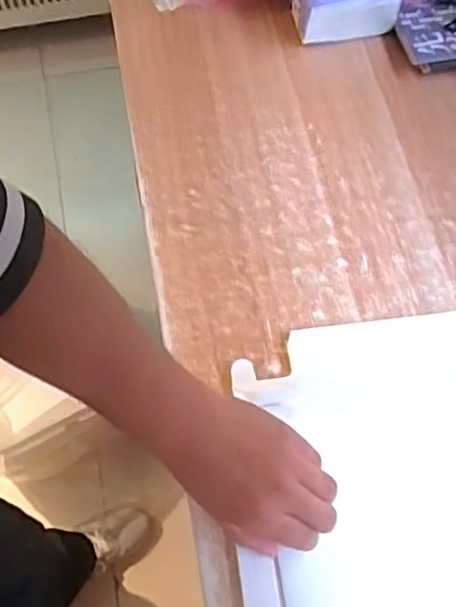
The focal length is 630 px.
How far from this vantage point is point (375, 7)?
60.5 cm

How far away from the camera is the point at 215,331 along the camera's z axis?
52.1cm

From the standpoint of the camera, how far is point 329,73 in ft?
2.00

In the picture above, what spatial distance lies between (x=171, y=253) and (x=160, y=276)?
2.4 centimetres

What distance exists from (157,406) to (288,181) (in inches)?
11.02

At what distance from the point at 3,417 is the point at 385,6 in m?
0.81

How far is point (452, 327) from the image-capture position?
52.2cm

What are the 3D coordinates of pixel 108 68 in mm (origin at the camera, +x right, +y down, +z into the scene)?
(-292, -573, 1517)

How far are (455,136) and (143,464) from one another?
856 millimetres

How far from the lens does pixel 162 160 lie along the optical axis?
0.58 metres

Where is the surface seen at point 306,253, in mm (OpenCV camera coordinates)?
(68, -44, 551)

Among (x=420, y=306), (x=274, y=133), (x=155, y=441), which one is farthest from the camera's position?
(x=274, y=133)

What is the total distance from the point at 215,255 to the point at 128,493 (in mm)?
805

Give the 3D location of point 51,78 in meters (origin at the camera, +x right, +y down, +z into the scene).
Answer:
(-0.422, -0.539, 1.488)

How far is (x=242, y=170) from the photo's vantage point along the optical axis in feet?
1.89

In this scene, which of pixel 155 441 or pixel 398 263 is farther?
pixel 398 263

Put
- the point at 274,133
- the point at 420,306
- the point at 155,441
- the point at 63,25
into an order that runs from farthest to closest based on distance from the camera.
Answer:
the point at 63,25, the point at 274,133, the point at 420,306, the point at 155,441

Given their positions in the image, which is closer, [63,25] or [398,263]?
[398,263]

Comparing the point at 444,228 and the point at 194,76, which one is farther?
the point at 194,76

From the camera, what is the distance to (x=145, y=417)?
38.3 centimetres

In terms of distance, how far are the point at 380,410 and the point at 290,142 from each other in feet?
0.86

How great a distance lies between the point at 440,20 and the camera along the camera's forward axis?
0.65 m

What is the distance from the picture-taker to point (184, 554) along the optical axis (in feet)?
3.86
